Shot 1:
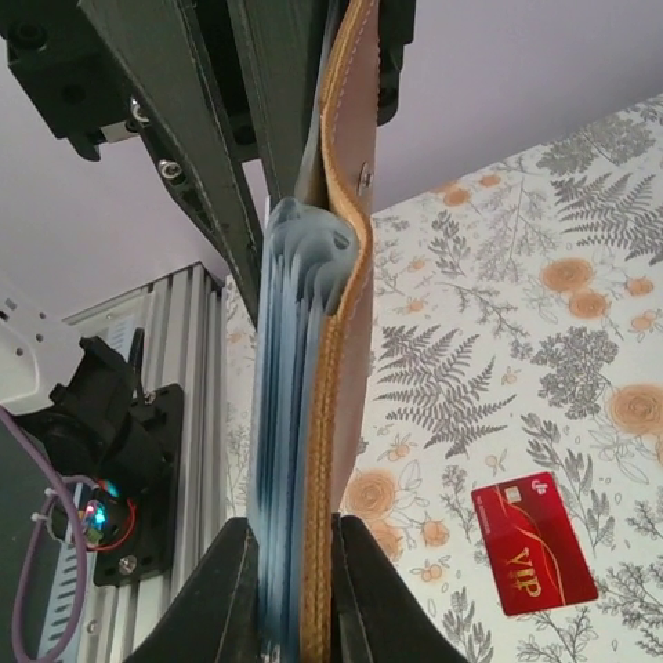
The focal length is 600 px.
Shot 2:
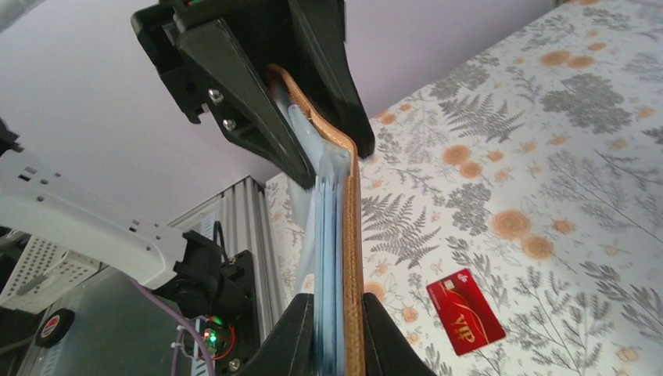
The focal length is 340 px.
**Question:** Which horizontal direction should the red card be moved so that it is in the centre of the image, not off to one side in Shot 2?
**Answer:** left

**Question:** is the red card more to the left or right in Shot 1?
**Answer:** right

